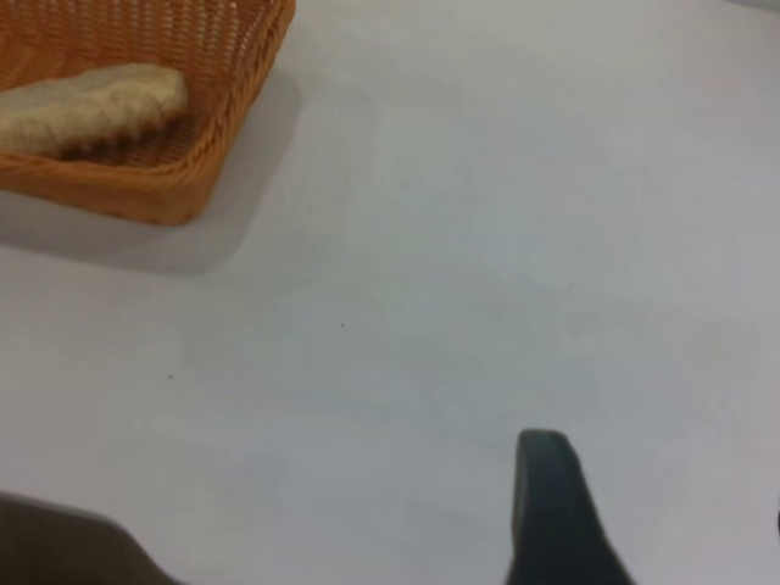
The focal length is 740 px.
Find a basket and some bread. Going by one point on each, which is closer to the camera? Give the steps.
Basket: pixel (135, 190), depth ≈ 41.1 cm
Bread: pixel (90, 107), depth ≈ 48.0 cm
Compare the depths: 41.1 < 48.0
Answer: basket
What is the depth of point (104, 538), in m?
0.400
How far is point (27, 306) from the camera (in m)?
0.463
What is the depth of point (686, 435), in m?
0.461
